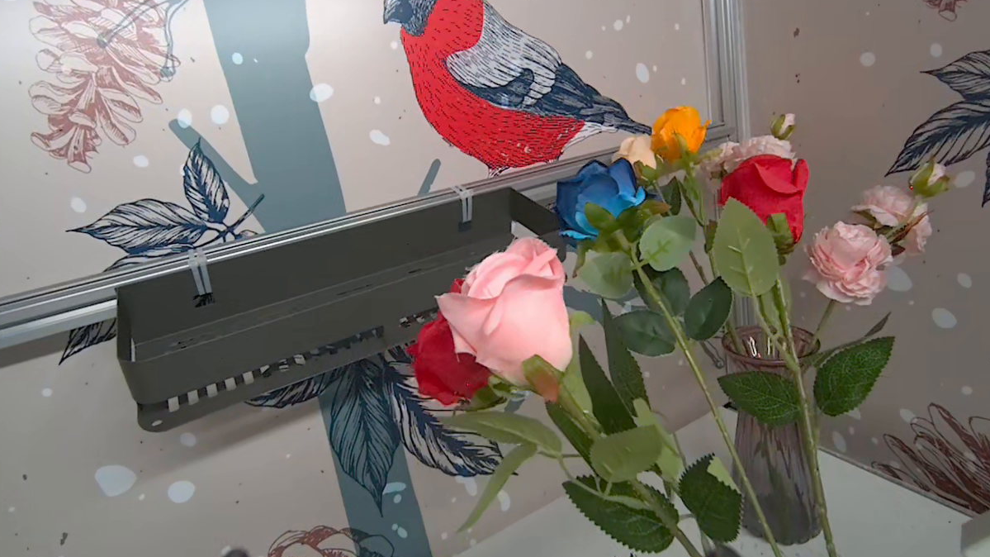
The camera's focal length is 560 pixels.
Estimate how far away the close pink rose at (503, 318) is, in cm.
23.5
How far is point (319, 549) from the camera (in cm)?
64.7
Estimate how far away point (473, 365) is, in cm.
25.5
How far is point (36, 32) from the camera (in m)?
0.48
